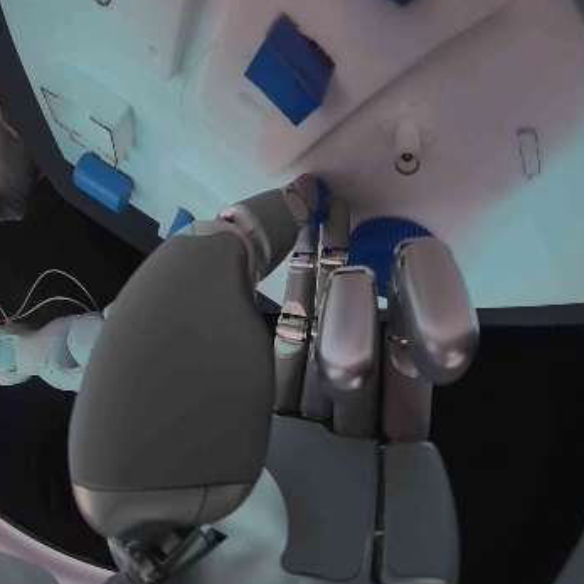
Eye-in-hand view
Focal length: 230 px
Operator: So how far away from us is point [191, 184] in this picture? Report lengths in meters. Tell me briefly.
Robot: The camera is separated from point [191, 184] by 0.153 meters.
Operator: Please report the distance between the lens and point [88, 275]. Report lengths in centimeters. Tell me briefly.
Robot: The depth of point [88, 275] is 49.4 centimeters.
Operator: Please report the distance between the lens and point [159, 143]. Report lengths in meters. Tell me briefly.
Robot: Relative to the camera, point [159, 143] sits at a depth of 0.129 meters.
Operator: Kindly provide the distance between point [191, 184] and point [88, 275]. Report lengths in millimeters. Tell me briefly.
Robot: The distance of point [191, 184] from point [88, 275] is about 626 millimeters.
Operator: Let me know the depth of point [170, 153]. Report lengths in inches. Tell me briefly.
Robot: The camera sees point [170, 153] at a depth of 5.3 inches.
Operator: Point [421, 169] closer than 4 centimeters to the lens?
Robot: No
